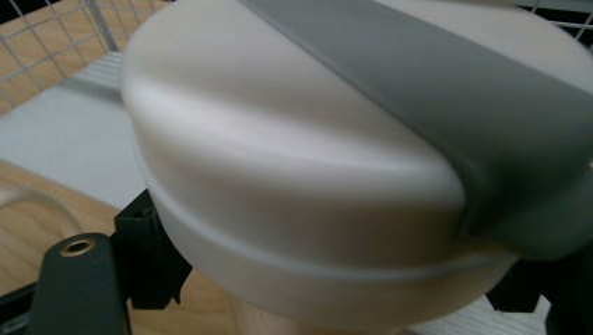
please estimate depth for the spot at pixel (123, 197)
0.186 m

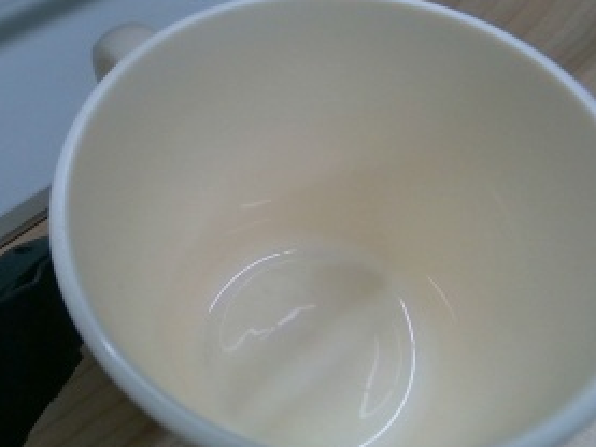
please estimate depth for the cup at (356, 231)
0.134 m

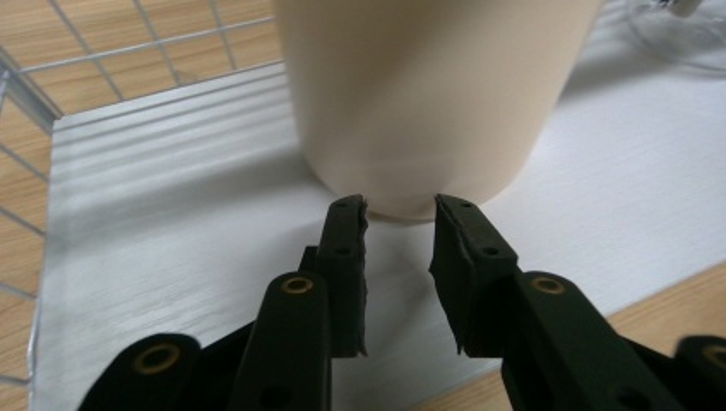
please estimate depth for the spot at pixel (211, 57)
0.197 m

